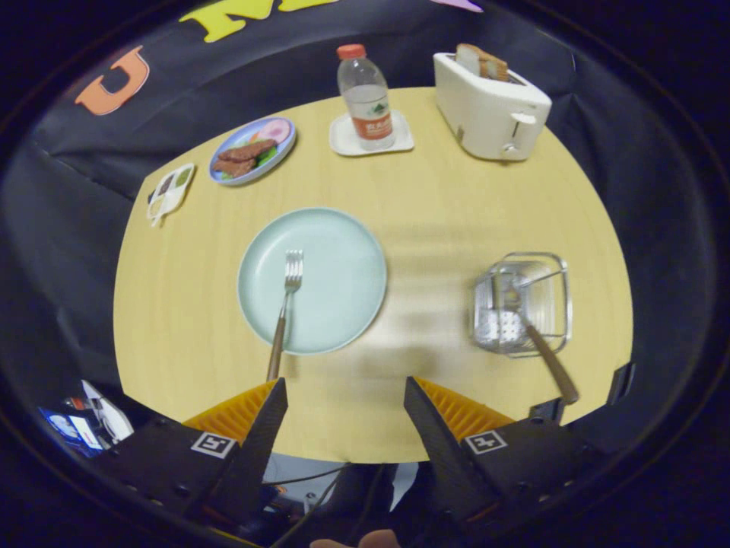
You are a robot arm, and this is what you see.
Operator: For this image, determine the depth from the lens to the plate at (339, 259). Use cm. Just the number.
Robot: 31.0
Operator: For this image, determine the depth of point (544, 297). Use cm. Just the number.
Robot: 25.3
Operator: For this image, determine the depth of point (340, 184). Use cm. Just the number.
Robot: 35.2
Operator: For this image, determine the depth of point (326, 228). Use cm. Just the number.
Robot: 32.4
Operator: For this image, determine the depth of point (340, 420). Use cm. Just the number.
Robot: 25.1
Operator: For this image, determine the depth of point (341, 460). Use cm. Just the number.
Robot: 23.0
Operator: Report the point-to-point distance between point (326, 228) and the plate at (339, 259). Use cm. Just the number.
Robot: 5.4
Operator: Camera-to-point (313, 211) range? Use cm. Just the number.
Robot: 31.8
